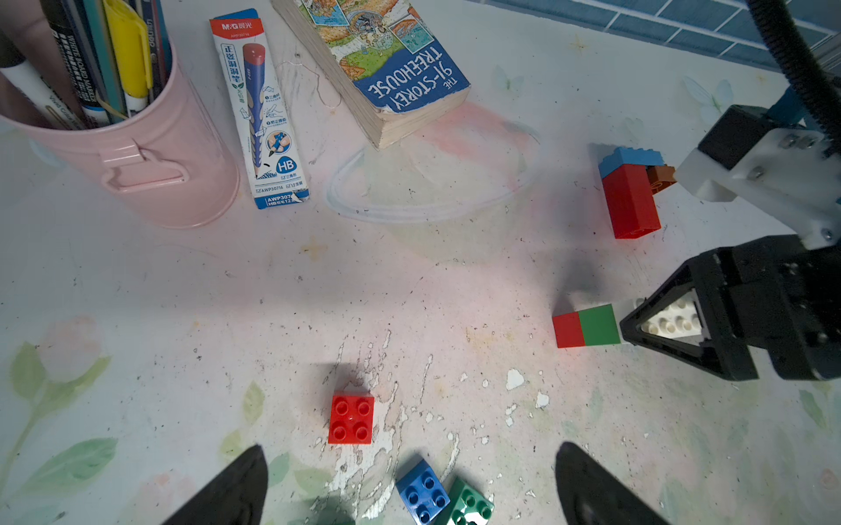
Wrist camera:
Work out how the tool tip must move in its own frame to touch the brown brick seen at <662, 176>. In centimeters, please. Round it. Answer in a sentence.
In the tool frame, the offset from the fingertips to the brown brick seen at <662, 176> is 31 cm right, 3 cm up and 31 cm forward.
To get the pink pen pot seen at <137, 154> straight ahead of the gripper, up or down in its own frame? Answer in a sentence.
In the gripper's frame, the vertical direction toward the pink pen pot seen at <137, 154> is up.
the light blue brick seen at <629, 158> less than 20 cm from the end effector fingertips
No.
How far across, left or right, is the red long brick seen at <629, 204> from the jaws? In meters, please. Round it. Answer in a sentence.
Centering the tool tip on the red long brick seen at <629, 204> calls for a sideways translation of 0.25 m right.
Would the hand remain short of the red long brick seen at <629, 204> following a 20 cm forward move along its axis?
Yes.
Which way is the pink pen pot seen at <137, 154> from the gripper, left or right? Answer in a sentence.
To line up with the pink pen pot seen at <137, 154>, the gripper must shift left.
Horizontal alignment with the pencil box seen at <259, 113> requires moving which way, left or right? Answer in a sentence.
Relative to the end effector, the pencil box seen at <259, 113> falls on the left.
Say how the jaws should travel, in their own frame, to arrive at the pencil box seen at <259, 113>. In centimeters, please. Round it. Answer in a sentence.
Measured from the fingertips in gripper coordinates, the pencil box seen at <259, 113> lies 14 cm left, 9 cm up and 25 cm forward.
